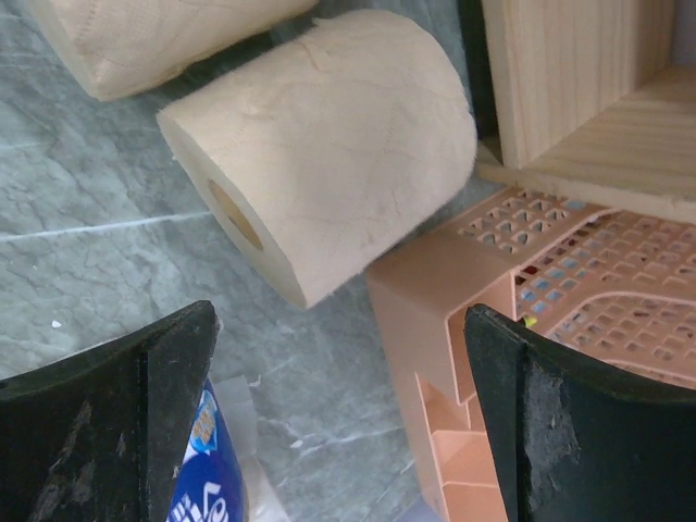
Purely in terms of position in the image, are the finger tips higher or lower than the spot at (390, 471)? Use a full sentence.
The finger tips are higher in the image.

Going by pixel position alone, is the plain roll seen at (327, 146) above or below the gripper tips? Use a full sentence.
In the photo, the plain roll seen at (327, 146) is above the gripper tips.

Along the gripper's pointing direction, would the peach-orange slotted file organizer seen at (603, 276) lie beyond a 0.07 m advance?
Yes.

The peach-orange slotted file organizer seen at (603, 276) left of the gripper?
No.

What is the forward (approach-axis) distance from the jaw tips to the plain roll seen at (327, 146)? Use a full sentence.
For the fingertips to be even with the plain roll seen at (327, 146), the arm must advance 2.2 in.

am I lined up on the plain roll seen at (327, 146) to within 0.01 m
No.

